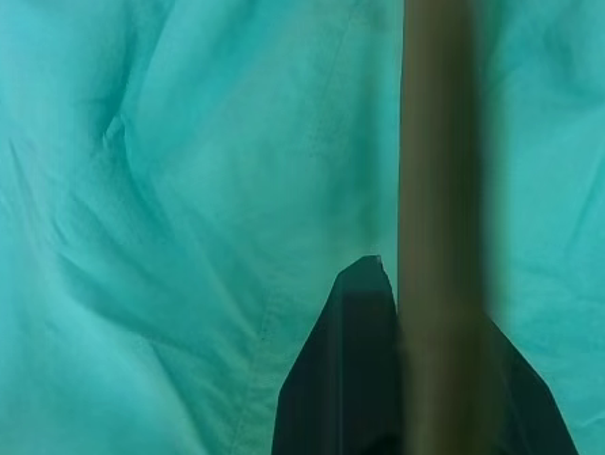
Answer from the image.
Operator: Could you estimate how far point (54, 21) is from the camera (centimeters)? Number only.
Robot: 18.1
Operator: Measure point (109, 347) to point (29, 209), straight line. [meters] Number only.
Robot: 0.050
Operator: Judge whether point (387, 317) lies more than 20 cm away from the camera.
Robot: no
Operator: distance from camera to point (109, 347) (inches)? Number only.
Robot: 6.0
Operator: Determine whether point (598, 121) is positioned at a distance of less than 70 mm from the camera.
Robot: no
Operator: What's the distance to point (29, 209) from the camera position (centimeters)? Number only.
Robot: 16.6
